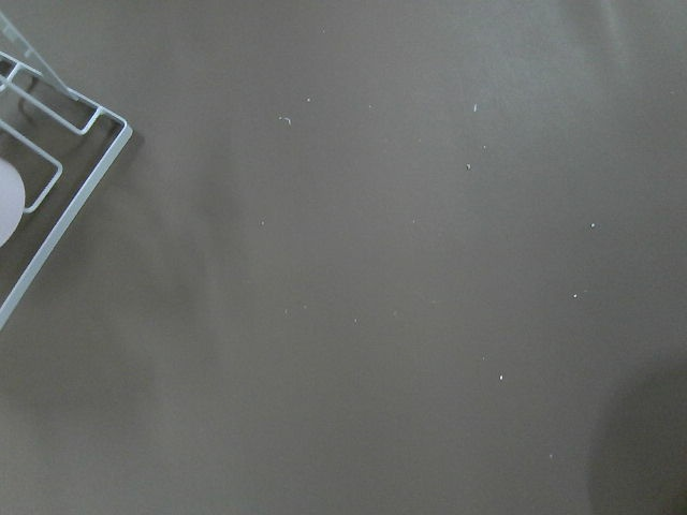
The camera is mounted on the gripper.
Input: Who is nearer to the camera, the surface at (435, 74) or the surface at (583, 498)? Use a full sentence.
Output: Between the surface at (435, 74) and the surface at (583, 498), the one closer to the camera is the surface at (583, 498).
Input: Along the viewing direction, how far away is the surface at (499, 243)? Round it. Use a full sentence.
Output: The camera sees the surface at (499, 243) at a depth of 16 inches.
Input: Let me know the depth of the surface at (546, 442). Round it. Use a full sentence.
Output: From the lens, the surface at (546, 442) is about 15 inches away.
Input: distance from camera to the surface at (92, 127)? Round it. Tell me briefly.
Output: The camera depth at the surface at (92, 127) is 17 inches.
